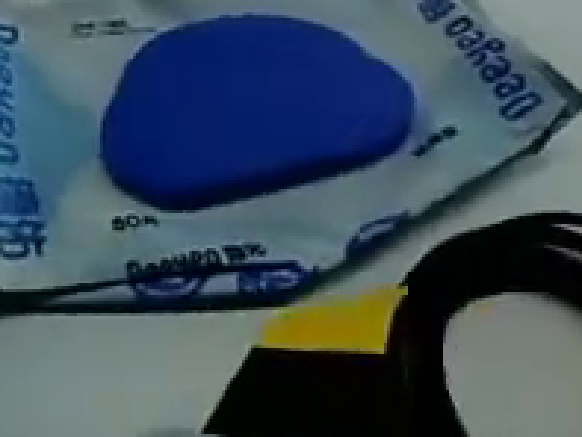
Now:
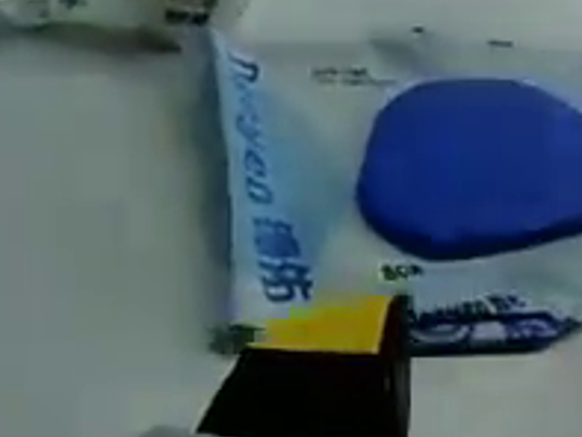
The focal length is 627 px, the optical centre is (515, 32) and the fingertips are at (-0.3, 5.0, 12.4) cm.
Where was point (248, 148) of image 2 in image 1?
out of view
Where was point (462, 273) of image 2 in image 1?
[200, 221]
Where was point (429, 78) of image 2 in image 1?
[189, 20]
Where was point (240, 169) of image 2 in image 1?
out of view
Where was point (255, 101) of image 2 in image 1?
[10, 63]
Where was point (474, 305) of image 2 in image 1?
[204, 255]
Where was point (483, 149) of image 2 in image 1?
[233, 88]
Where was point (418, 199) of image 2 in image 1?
[159, 146]
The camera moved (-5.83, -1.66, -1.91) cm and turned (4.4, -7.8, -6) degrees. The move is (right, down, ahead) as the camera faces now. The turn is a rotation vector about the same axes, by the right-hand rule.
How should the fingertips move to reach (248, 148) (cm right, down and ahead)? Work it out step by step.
Same point in image 1: out of view, so can't triangulate
Depth by eye ≈ 17.8 cm
Right of the camera ≈ -8.2 cm
Down from the camera ≈ 3.6 cm
From the fingertips = (right, down, depth) − fingertips = (-8.2, 3.6, 17.8) − (-0.3, 5.0, 12.4) = (-7.9, -1.4, 5.4) cm
Between the fingers? no
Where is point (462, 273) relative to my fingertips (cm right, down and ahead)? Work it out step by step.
Same point in image 1: (200, 221)
Lens distortion: too large to triangulate
Depth by eye ≈ 18.5 cm
Right of the camera ≈ -1.7 cm
Down from the camera ≈ 7.5 cm
From the fingertips = (right, down, depth) − fingertips = (-1.7, 7.5, 18.5) − (-0.3, 5.0, 12.4) = (-1.4, 2.5, 6.1) cm
Between the fingers? no
